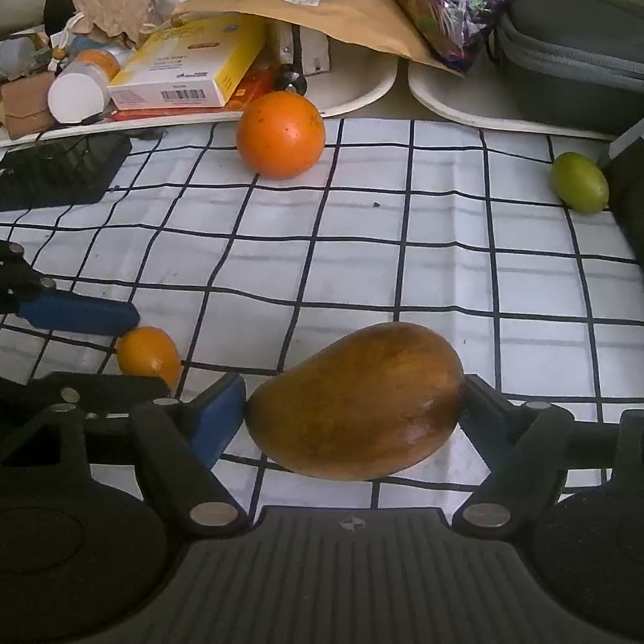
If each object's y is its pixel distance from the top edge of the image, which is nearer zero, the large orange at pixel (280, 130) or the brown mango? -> the large orange
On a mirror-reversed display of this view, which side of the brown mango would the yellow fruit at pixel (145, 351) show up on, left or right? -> right
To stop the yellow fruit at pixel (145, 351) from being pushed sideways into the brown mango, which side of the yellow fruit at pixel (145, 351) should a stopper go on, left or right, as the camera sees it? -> right
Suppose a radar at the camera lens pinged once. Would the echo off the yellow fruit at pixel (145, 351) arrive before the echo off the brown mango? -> no
